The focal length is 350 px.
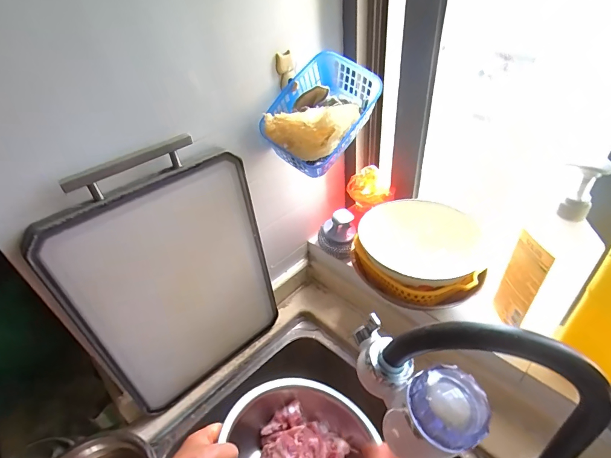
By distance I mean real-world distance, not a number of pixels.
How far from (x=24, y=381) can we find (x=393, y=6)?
0.850m

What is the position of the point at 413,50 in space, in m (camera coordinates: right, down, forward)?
(0.166, -0.275, 0.544)

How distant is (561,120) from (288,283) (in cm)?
71.3

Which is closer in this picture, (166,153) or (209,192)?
(166,153)

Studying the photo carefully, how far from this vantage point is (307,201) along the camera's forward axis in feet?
2.170

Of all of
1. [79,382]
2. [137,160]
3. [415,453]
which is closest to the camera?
[415,453]

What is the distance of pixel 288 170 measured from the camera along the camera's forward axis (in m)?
0.593

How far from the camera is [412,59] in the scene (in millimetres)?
548

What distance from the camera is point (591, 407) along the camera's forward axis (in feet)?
0.983

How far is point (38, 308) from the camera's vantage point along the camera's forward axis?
1.623 feet

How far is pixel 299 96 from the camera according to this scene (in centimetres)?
54.2

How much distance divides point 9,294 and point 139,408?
0.251 m

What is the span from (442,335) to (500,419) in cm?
36.8

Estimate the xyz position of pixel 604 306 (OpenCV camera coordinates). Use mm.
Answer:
(336, 87, 397)

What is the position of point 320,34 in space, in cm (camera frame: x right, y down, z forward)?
(2.5, -32.5, 59.0)

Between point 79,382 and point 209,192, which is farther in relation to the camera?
point 79,382

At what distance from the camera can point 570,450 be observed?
0.336 metres

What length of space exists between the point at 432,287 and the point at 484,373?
15.1 cm

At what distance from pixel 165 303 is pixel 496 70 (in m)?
0.834

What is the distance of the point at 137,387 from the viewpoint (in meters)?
0.523

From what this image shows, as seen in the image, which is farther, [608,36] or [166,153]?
[608,36]

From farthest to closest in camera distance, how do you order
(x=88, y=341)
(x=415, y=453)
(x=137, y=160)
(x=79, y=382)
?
(x=79, y=382)
(x=88, y=341)
(x=137, y=160)
(x=415, y=453)

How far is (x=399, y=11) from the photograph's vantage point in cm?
59.9
